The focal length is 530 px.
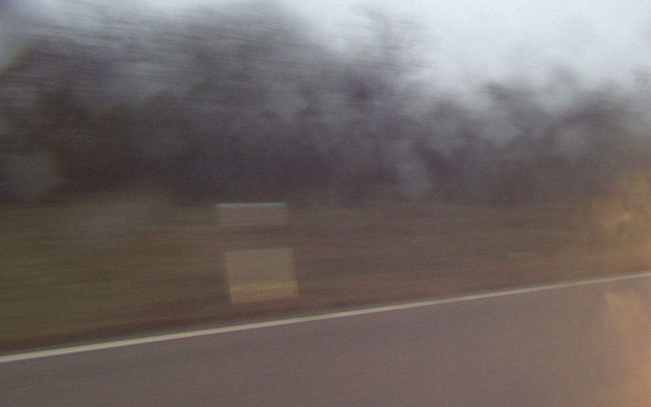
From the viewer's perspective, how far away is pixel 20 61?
971 centimetres

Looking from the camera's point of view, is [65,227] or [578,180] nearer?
[65,227]

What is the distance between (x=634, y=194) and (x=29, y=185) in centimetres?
1345

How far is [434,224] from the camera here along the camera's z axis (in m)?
10.1

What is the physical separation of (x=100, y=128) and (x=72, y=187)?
1.07 meters

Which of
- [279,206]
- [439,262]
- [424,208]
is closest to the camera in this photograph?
[439,262]

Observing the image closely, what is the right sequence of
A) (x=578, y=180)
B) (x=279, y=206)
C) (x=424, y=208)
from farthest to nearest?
(x=578, y=180)
(x=424, y=208)
(x=279, y=206)

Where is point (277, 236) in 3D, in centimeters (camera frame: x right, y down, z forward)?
(-73, 50, 884)

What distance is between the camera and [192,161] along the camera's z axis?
31.8 ft

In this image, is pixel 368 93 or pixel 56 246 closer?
pixel 56 246

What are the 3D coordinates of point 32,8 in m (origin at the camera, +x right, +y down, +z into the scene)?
(-5.02, -3.27, 9.98)

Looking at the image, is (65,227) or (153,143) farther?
(153,143)

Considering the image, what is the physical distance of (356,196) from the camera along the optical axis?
1033 cm

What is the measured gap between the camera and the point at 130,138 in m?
9.40

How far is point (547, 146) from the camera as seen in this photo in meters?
13.5

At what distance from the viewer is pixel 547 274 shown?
7.11m

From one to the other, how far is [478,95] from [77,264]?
915 centimetres

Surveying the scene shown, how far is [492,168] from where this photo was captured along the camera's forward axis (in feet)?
39.5

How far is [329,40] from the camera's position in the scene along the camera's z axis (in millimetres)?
11302

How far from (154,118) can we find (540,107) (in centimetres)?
1017

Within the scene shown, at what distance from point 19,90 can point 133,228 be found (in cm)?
297

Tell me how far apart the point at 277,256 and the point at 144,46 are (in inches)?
178

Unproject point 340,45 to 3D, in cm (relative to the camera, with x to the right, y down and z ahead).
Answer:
(38, -377, 1315)
